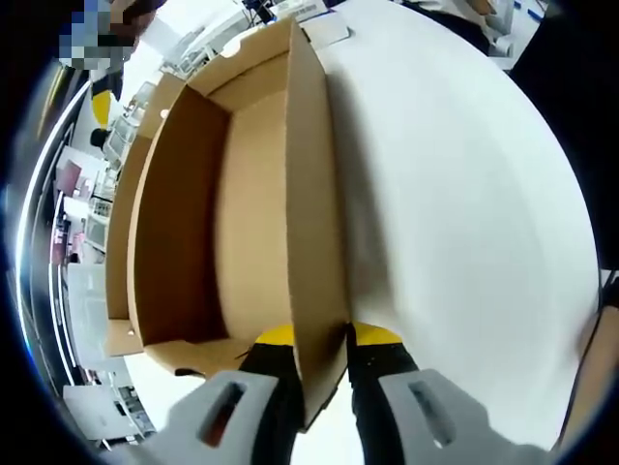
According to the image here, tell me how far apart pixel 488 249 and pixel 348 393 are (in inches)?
6.28

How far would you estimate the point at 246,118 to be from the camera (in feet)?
0.718

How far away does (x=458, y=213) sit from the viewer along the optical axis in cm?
12.7

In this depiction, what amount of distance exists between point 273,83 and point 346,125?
0.119m

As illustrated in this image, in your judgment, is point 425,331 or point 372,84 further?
point 372,84

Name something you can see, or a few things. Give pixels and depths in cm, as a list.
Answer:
- shoe box (232,194): 20.5 cm

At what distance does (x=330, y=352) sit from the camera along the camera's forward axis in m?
0.091

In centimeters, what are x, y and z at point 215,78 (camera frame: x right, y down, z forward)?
(-13.4, -19.2, 16.9)

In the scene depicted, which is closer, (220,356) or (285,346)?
(285,346)

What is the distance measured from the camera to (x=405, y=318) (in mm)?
129

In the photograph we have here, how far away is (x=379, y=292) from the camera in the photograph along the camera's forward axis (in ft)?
0.458

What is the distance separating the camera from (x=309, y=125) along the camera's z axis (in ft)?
0.362

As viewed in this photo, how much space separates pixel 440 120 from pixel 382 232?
0.387ft

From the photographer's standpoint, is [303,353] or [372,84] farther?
[372,84]

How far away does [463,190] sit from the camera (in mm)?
127

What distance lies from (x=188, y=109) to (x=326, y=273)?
0.256 meters

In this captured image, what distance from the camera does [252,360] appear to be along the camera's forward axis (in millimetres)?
69

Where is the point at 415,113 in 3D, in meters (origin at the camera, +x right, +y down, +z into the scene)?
(0.084, -0.110, 0.149)
